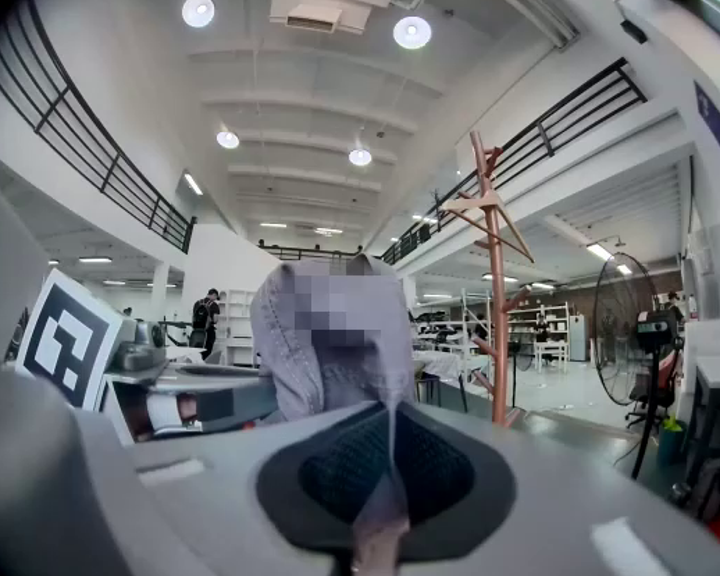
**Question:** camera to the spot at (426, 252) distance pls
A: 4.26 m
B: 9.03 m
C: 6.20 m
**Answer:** A

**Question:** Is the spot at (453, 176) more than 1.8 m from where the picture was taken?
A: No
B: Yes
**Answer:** B

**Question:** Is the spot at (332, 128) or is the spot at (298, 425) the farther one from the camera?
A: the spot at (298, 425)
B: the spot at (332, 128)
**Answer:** B

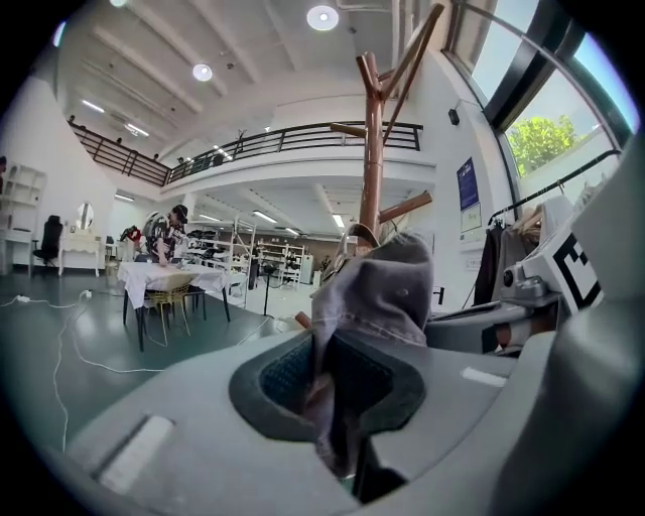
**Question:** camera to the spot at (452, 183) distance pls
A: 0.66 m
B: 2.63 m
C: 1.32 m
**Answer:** C

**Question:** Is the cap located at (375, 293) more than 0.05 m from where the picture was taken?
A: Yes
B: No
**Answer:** A

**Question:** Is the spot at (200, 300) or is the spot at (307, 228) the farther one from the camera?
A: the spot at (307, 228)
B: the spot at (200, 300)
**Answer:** A

